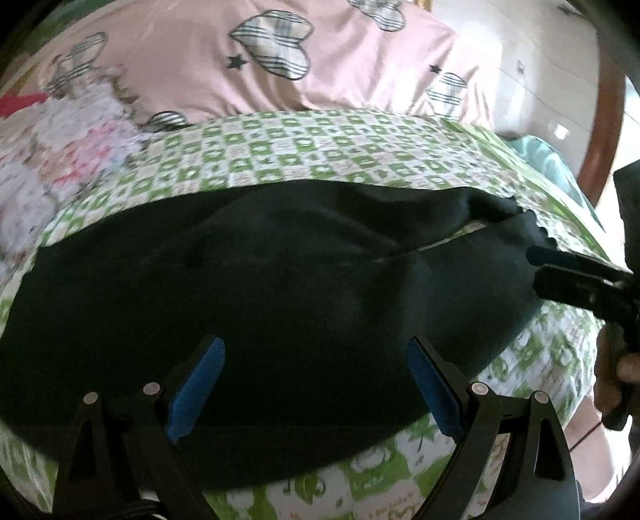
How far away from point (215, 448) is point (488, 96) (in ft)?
3.744

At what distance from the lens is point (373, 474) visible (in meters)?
0.106

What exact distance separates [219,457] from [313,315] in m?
0.113

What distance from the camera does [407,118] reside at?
0.547 meters

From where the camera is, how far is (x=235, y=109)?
1.463 feet

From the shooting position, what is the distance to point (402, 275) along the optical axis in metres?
0.199

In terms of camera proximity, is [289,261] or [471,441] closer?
[471,441]

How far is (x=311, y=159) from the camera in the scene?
379 mm

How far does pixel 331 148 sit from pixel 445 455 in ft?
1.515

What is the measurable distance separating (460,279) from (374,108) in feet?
1.887

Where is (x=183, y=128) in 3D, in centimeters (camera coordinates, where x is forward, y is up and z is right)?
(42.3, 31.0, -28.9)

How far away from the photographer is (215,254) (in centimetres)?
19.9

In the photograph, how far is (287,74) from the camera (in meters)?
0.404

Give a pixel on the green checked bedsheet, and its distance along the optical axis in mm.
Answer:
[320, 156], 391 mm

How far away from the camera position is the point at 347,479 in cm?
10.4

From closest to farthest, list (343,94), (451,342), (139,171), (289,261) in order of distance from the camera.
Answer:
(451,342)
(289,261)
(139,171)
(343,94)

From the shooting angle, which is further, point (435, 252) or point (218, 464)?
point (435, 252)

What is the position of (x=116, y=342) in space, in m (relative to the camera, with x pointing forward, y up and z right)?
(0.133, -0.054, -0.146)
